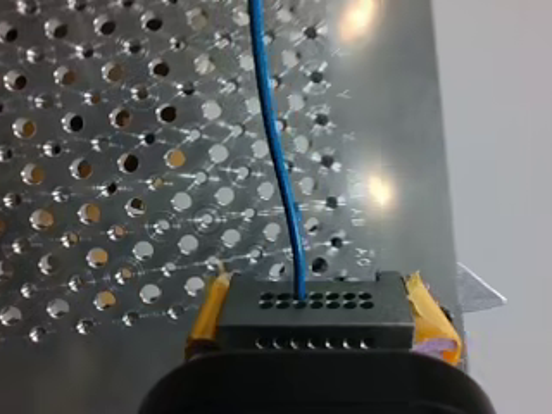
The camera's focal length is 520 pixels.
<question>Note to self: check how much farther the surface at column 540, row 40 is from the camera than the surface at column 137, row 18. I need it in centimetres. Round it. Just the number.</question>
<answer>5</answer>
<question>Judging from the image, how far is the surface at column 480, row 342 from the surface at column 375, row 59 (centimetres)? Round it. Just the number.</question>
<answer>17</answer>
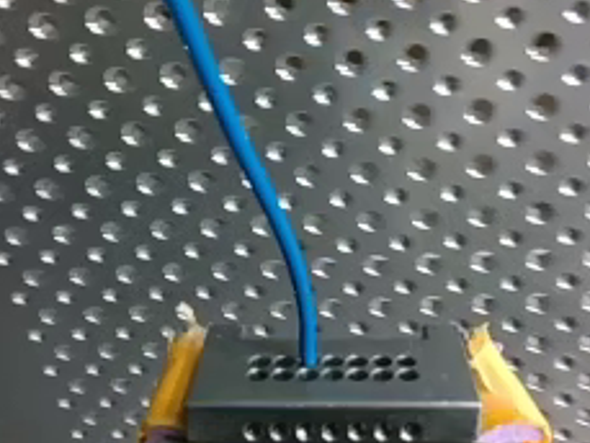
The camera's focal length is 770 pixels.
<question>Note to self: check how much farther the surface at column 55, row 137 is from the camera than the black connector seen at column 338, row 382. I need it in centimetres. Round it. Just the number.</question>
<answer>17</answer>
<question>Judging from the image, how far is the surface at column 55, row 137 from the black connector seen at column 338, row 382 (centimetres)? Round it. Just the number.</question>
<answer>20</answer>
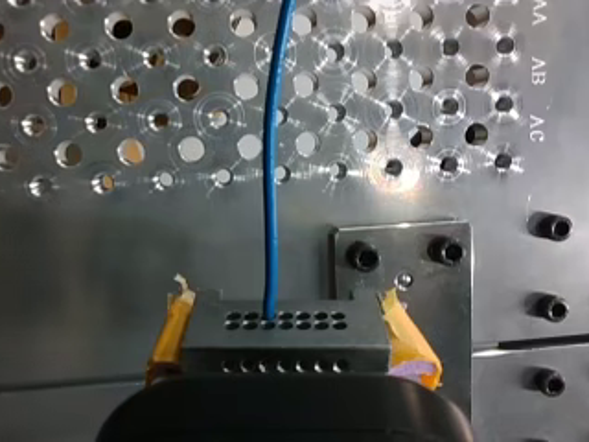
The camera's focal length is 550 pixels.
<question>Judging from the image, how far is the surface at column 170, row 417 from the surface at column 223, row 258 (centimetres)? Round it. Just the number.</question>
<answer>12</answer>
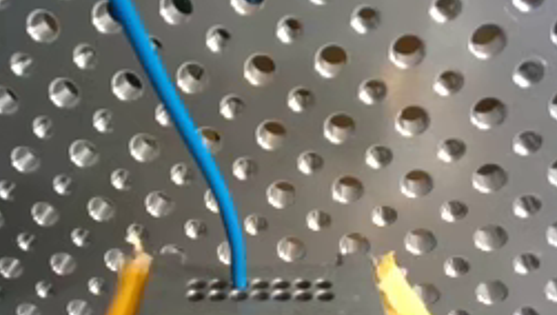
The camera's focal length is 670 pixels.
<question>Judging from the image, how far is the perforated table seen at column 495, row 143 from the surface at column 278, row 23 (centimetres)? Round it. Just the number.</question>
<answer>7</answer>
